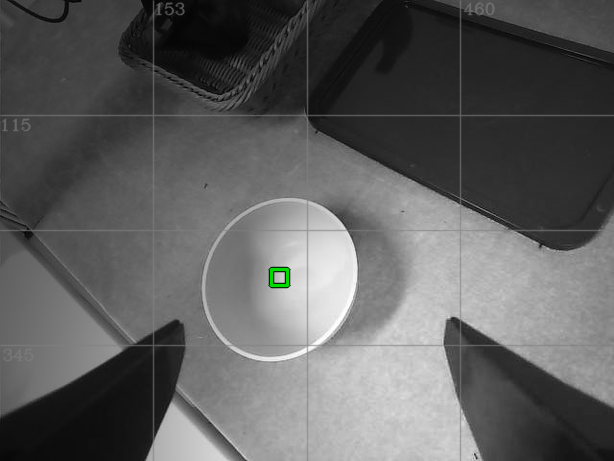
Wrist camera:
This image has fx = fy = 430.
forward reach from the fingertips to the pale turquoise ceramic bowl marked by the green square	8.8 inches
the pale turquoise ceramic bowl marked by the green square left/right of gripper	Left
